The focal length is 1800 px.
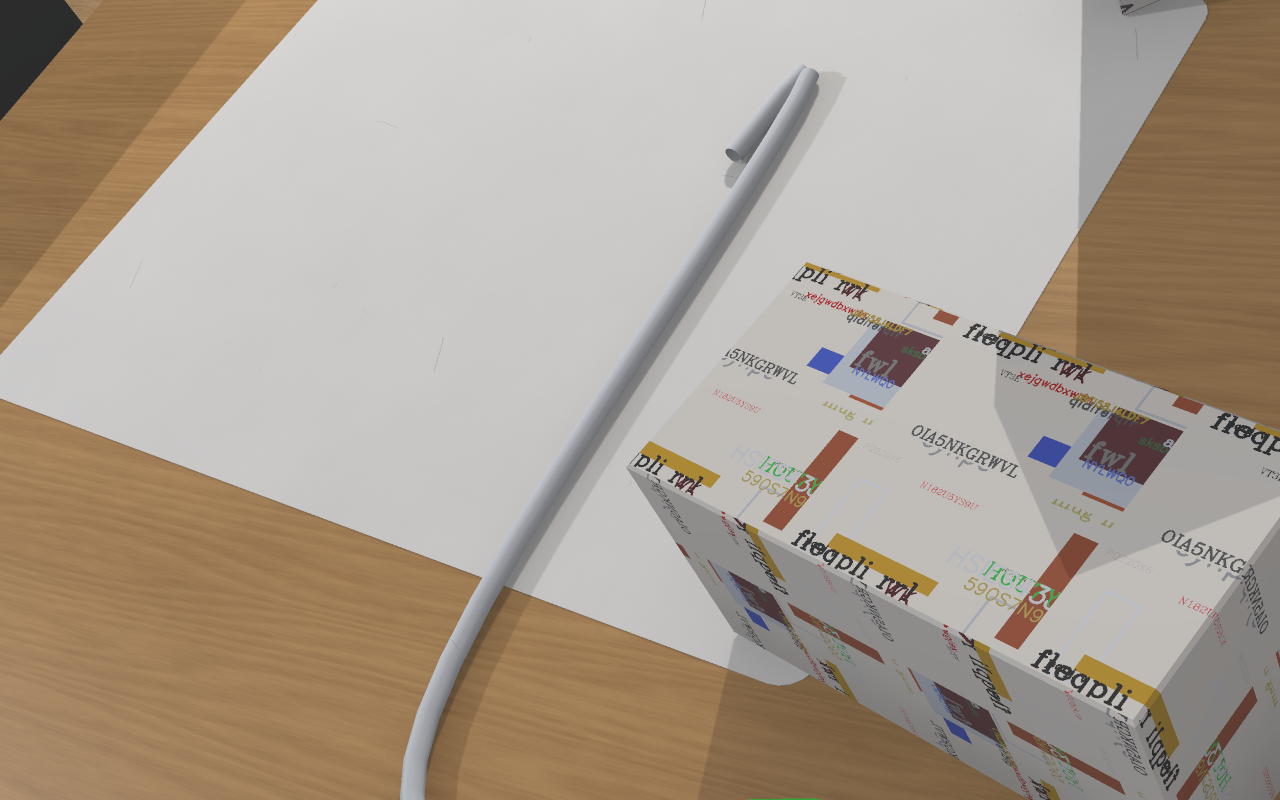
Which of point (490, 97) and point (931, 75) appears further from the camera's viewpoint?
point (490, 97)

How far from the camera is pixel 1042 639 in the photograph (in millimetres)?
325

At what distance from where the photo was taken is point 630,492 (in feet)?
1.60

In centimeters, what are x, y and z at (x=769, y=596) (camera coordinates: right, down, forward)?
(2.9, 4.3, 39.7)

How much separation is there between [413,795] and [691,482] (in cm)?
11.9

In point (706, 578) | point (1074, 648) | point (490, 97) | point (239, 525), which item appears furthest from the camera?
point (490, 97)

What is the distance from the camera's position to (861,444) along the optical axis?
372 millimetres

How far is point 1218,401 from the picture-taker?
1.407ft

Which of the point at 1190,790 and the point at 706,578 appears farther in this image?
the point at 706,578

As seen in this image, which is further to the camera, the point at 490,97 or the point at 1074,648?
the point at 490,97

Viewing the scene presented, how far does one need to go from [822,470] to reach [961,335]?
42 millimetres

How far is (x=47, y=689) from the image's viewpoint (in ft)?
1.74

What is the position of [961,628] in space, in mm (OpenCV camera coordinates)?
(59, 42, 333)

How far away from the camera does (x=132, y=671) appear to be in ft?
1.71

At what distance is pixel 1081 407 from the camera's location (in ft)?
1.17

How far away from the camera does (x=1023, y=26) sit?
54.6cm

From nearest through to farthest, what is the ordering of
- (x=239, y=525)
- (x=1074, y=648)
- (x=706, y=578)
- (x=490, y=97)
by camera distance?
(x=1074, y=648)
(x=706, y=578)
(x=239, y=525)
(x=490, y=97)

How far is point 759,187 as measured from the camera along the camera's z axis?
54.7cm

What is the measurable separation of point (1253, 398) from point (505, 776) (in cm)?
20.1

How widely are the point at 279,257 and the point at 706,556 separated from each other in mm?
274

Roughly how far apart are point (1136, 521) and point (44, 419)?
0.41 m

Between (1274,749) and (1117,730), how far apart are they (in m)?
0.06

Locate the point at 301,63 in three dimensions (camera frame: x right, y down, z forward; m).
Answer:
(-0.133, -0.132, 0.708)
